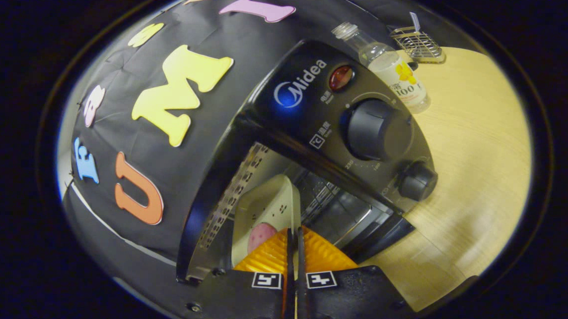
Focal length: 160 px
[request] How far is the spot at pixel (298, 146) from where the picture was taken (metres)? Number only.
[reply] 0.075
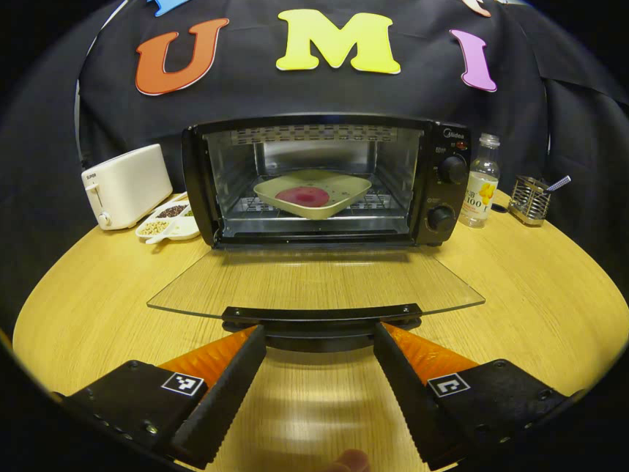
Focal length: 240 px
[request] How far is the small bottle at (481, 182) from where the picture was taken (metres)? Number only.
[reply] 0.296
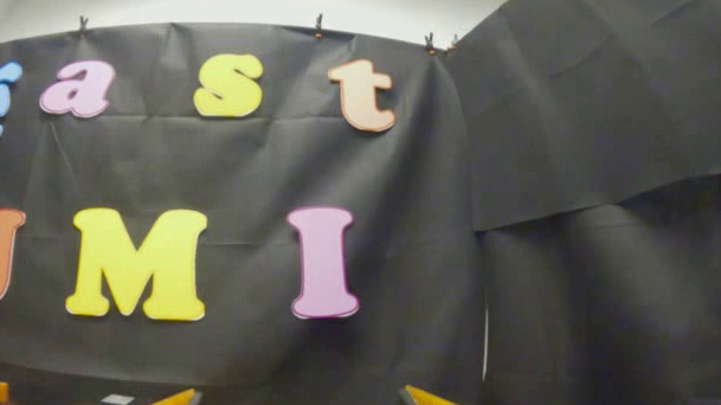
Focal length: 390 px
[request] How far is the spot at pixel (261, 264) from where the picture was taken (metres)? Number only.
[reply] 0.882
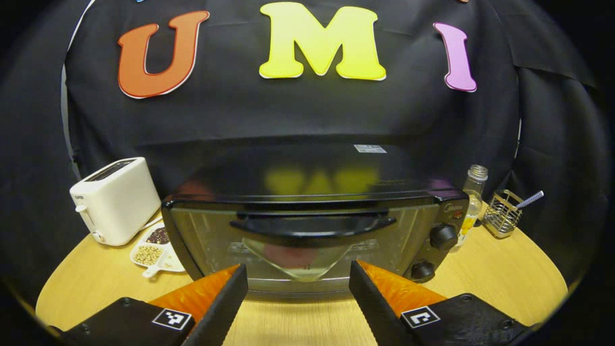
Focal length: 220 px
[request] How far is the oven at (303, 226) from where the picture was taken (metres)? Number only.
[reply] 0.170
